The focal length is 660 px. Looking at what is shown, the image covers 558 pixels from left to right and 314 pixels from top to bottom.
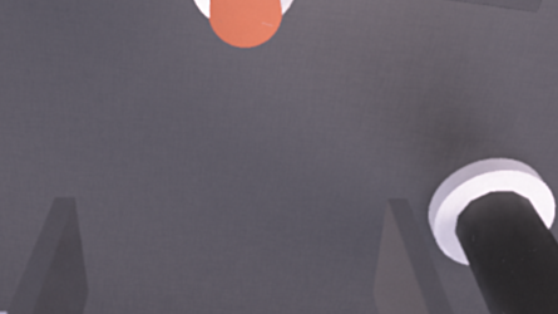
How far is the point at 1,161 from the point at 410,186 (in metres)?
0.309

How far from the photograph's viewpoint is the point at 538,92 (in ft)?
1.570

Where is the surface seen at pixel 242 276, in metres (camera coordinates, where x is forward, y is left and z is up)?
(0.553, 0.031, -0.101)

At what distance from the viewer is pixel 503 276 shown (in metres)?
0.427

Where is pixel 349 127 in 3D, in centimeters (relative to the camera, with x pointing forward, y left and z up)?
(48.4, -5.1, 2.1)

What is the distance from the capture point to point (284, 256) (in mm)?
544

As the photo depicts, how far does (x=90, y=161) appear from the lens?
0.486m

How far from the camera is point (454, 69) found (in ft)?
1.528

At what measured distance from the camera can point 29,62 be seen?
0.443 metres

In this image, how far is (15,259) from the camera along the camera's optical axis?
0.530m

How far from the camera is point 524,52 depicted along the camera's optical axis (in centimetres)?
46.2

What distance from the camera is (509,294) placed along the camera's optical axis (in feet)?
1.357

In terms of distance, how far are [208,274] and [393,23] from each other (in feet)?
0.825

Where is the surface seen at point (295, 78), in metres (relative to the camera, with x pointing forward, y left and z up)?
(0.462, -0.011, 0.054)
